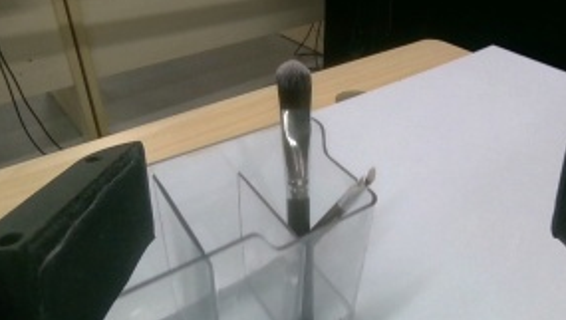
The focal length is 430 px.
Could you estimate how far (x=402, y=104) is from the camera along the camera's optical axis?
442 millimetres

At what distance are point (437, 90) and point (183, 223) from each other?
381 mm

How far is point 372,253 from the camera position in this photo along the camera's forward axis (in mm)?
282

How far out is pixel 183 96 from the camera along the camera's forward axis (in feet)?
5.886

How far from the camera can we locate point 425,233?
29.6 cm

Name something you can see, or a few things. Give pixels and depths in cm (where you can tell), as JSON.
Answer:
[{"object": "makeup brush", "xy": [294, 150], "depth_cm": 21.5}, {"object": "clear organiser", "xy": [265, 279]}]

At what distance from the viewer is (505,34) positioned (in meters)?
1.127

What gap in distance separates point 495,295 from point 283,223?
0.153 metres

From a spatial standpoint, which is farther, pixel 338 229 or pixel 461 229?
pixel 461 229

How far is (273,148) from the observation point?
222mm

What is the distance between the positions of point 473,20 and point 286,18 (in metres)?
0.816

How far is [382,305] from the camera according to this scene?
252 millimetres

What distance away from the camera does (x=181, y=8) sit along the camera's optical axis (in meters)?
1.459

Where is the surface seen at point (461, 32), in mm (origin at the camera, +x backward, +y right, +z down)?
(-1246, 540, -383)

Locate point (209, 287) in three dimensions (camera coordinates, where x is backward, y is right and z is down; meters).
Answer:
(-0.160, -0.026, 0.045)

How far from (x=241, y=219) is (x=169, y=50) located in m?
1.400

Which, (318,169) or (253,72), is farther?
(253,72)

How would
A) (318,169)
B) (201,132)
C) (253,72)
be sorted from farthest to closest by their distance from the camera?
(253,72)
(201,132)
(318,169)
